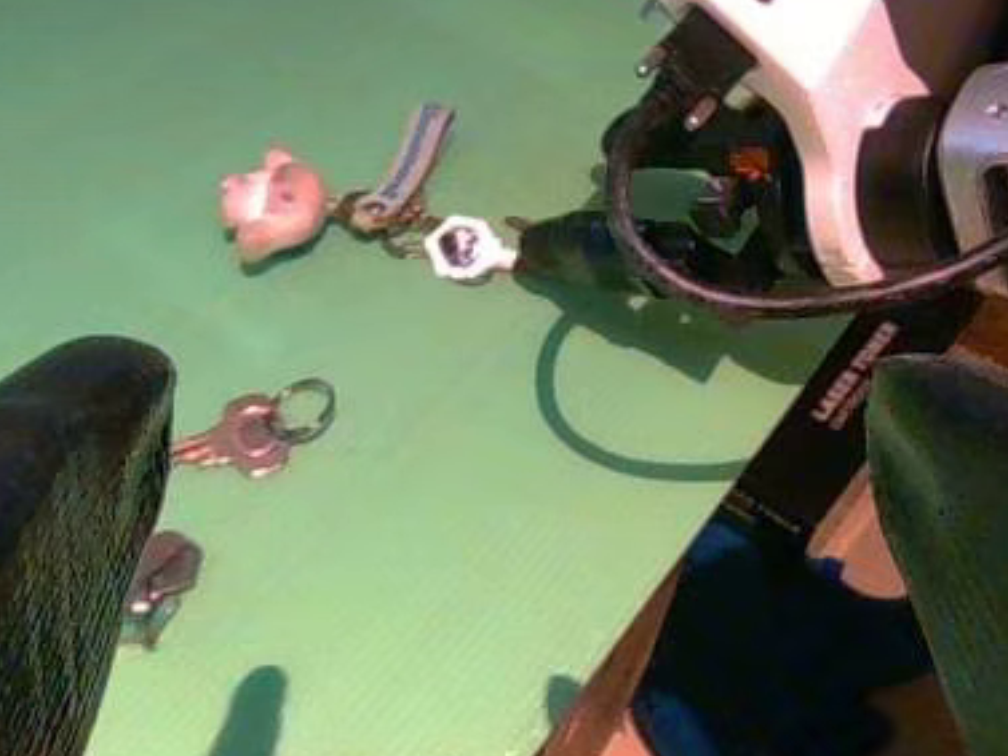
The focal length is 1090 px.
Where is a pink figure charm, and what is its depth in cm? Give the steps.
Position in the image: (274, 207)
Edge pixels: (225, 225), (322, 180)
Span in the image = sqrt((322 - 225)^2 + (225 - 180)^2) = 107 px
True span: about 3.7 cm
Depth = focal length * true span / span in the image = 1090 * 3.7 / 107 = 37.7 cm
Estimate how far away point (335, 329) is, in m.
0.361
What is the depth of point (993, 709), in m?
0.081
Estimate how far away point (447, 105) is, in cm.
43.9
